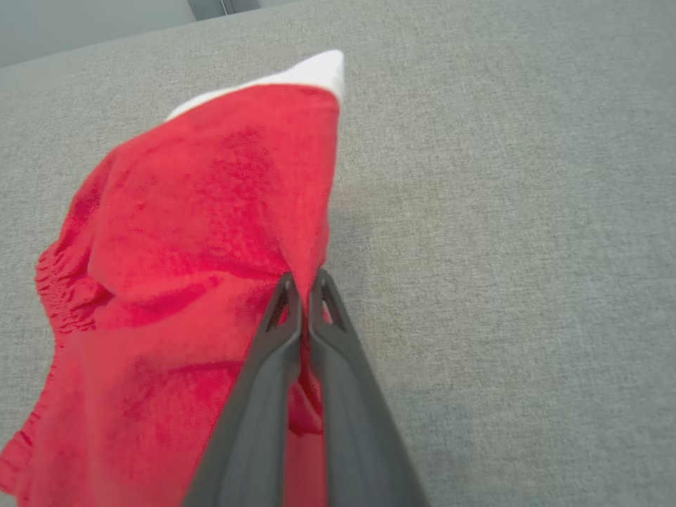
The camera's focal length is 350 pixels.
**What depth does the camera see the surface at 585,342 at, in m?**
About 0.160 metres from the camera.

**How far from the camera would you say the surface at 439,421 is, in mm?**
151 millimetres from the camera.

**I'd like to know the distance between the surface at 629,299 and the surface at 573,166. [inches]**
That's roughly 2.7 inches.

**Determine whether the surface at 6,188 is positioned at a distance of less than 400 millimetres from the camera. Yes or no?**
Yes.

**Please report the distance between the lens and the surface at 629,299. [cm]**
It's about 16.7 centimetres away.

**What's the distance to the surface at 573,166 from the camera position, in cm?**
19.1 centimetres, roughly.

